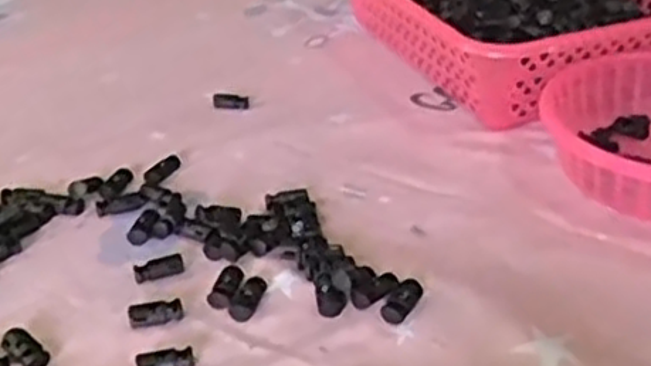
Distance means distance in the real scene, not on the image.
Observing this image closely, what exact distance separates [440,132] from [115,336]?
11.05 inches

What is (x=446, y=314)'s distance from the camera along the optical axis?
456 mm

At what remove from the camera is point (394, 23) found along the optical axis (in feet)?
2.306

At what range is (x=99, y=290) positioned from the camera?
0.494 metres

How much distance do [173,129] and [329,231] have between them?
0.173 m

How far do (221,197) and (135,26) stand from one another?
335 millimetres

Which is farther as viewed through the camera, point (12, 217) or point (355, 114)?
point (355, 114)

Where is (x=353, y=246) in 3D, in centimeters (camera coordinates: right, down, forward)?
(1.6, 3.6, 51.6)

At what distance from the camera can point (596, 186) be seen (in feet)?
1.718

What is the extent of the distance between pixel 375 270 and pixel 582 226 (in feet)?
0.429

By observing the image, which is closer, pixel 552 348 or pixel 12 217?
pixel 552 348

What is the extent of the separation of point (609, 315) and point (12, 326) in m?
0.303

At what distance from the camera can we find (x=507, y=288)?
0.469m

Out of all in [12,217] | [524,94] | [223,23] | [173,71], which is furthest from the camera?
[223,23]

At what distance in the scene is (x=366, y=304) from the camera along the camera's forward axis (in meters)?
0.462

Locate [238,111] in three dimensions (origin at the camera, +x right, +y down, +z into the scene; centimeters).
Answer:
(-6.5, -5.4, 67.0)

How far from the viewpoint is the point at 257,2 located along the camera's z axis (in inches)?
34.18

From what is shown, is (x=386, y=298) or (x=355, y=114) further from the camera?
(x=355, y=114)

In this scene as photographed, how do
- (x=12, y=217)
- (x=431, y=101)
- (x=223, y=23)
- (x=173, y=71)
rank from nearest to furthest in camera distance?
1. (x=12, y=217)
2. (x=431, y=101)
3. (x=173, y=71)
4. (x=223, y=23)

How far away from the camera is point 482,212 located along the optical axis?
1.751ft

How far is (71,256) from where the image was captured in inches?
20.65

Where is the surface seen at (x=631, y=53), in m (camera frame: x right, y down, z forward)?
(0.212, -0.090, 0.607)

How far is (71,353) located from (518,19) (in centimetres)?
39.0
